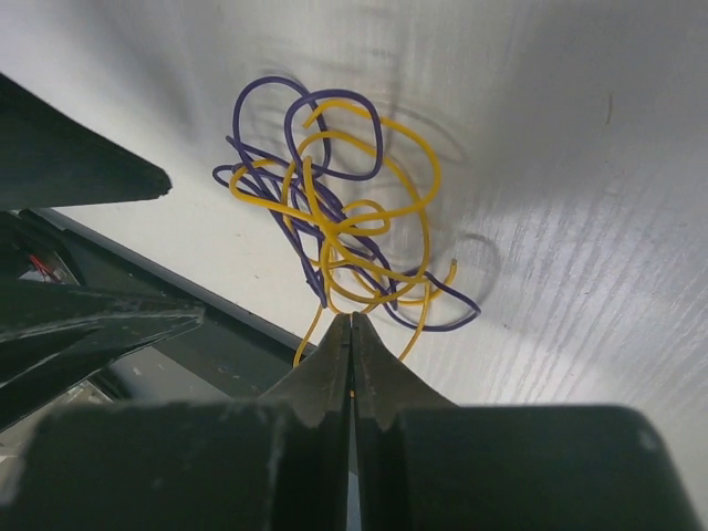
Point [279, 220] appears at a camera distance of 0.188 m.
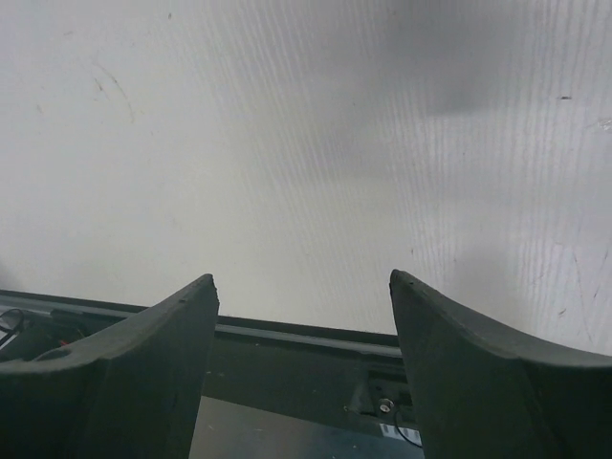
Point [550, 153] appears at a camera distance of 0.186 m.
